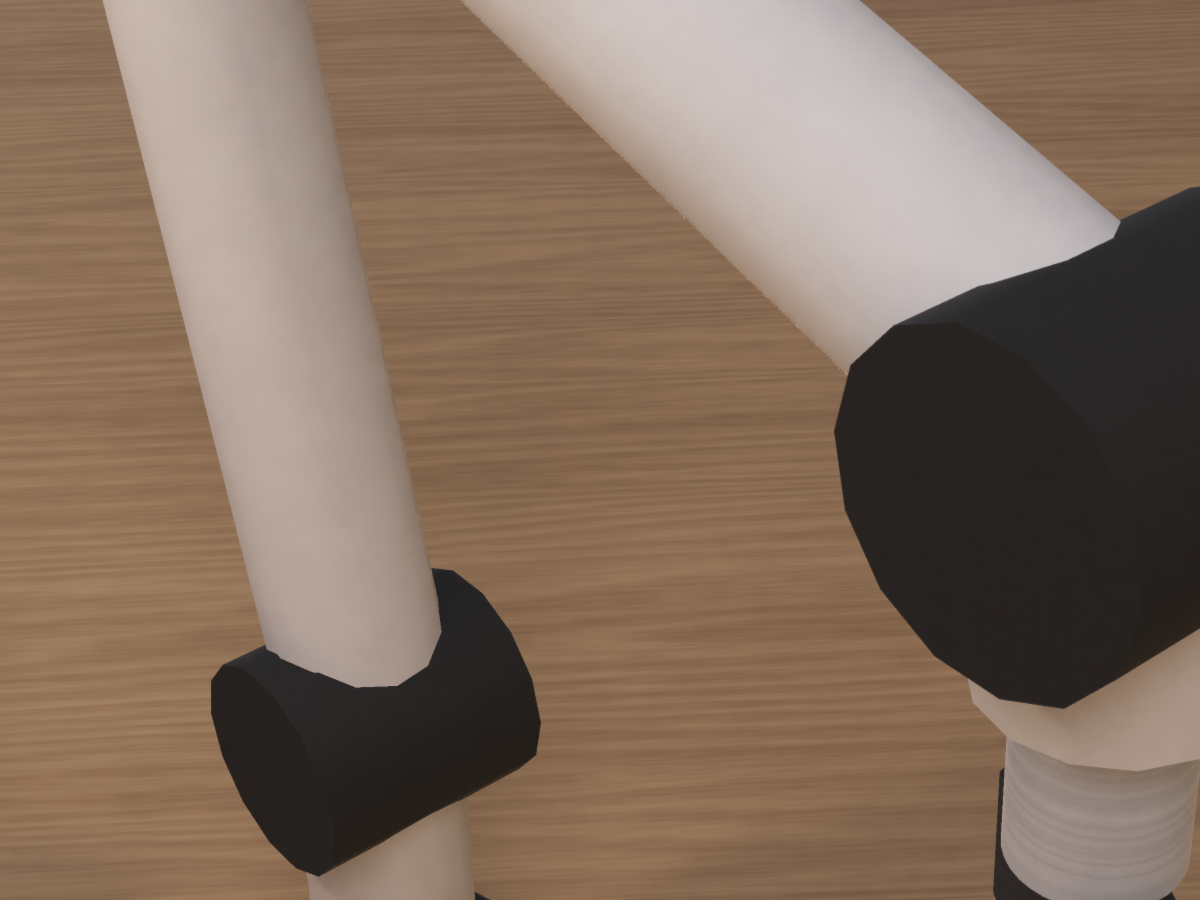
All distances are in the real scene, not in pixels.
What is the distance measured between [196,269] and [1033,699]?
42.2 cm

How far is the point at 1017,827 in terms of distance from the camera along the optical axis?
590mm

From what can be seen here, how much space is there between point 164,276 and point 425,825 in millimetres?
764

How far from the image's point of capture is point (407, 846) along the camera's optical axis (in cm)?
94.5

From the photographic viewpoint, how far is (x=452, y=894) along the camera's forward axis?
97.7 centimetres

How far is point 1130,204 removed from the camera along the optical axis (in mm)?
1678

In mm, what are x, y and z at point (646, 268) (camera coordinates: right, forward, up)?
(32, 1615, 125)

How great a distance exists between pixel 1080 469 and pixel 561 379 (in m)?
1.026

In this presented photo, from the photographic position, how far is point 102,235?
1.671 metres

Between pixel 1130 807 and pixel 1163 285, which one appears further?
pixel 1130 807

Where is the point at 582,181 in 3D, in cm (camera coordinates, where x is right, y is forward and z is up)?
(-1.3, 172.5, 19.8)

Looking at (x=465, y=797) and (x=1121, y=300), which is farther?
(x=465, y=797)

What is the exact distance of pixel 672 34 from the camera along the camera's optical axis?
577mm

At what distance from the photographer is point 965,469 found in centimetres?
51.0

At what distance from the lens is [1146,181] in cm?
170.7

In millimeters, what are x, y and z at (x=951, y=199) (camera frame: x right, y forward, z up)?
(80, 536, 57)

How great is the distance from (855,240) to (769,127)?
3.8 cm

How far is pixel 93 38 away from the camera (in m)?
1.957

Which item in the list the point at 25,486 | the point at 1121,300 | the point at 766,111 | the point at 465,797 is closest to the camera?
the point at 1121,300

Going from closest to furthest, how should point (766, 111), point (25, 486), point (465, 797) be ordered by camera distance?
point (766, 111) < point (465, 797) < point (25, 486)

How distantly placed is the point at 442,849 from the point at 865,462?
1.534 feet

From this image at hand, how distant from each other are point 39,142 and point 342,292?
101.5 centimetres

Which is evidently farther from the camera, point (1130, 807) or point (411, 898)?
point (411, 898)
